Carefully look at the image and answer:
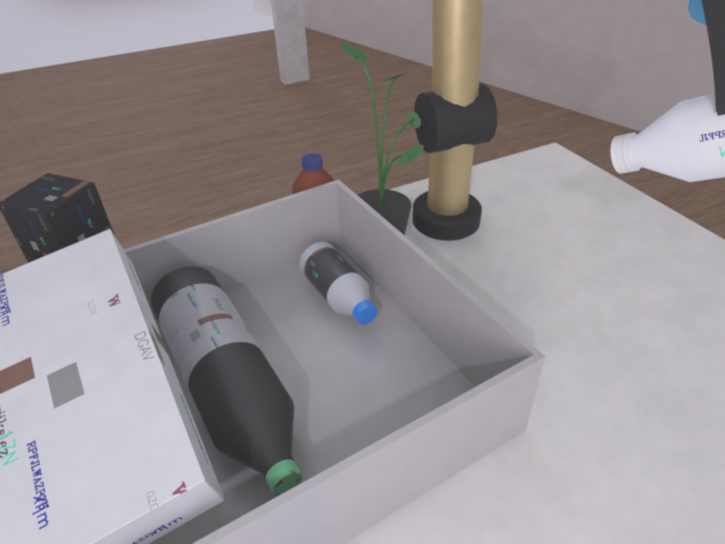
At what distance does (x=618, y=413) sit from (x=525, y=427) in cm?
11.4

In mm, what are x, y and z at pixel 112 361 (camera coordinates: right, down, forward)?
(-213, 76, 466)

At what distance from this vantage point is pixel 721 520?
1.691 ft

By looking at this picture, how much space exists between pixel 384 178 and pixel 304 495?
0.470 metres

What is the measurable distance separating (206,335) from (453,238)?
0.430m

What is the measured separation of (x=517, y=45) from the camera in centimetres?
349.8

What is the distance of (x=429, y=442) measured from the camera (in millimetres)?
486

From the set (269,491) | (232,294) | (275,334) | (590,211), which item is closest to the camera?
(269,491)

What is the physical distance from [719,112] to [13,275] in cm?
60.9

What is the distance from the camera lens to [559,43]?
10.777ft

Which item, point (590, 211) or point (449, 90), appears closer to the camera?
point (449, 90)

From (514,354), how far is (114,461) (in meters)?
0.370

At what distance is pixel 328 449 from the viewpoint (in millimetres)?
579

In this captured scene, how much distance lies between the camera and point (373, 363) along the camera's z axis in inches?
26.34

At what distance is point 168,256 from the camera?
27.49 inches

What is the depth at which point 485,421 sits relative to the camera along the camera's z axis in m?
0.524

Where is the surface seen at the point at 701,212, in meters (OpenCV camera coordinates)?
(1.554, -0.272, 2.509)

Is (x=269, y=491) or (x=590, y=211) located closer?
(x=269, y=491)

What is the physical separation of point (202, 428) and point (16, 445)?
204 mm

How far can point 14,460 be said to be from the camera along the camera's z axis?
0.420m

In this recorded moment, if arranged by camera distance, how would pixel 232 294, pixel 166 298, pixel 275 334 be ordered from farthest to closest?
pixel 232 294
pixel 275 334
pixel 166 298

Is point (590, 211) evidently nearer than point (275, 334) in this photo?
No

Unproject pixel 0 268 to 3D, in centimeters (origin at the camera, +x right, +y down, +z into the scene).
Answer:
(-154.5, -1.4, 233.3)
